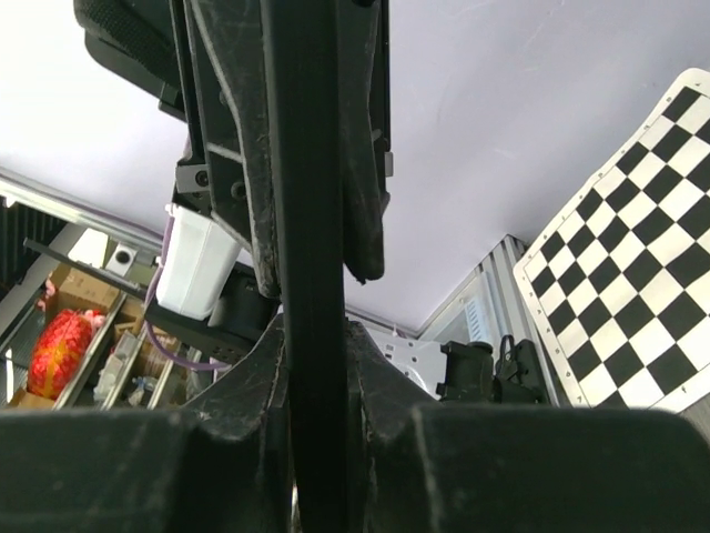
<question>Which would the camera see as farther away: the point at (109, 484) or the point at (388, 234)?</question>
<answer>the point at (388, 234)</answer>
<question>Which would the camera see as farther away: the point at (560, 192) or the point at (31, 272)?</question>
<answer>the point at (31, 272)</answer>
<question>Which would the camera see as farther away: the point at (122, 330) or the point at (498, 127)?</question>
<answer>the point at (122, 330)</answer>
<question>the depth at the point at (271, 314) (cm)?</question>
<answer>49.8 cm</answer>
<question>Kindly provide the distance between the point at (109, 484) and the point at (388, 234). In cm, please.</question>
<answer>79.9 cm</answer>
